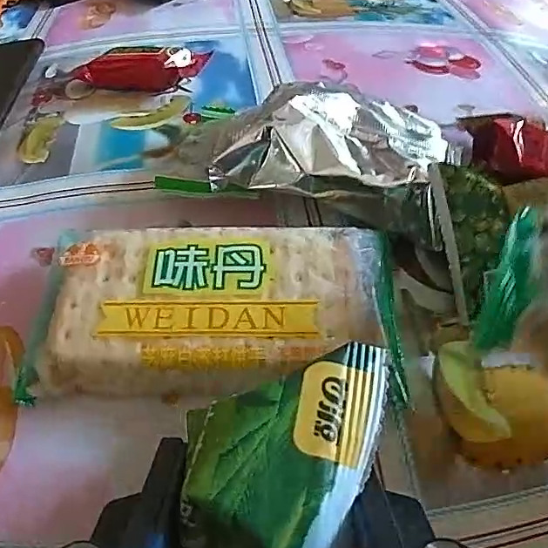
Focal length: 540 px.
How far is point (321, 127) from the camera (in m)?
0.17
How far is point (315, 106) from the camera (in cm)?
17.6
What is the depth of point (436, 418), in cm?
14.4
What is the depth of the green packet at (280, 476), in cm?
10.1
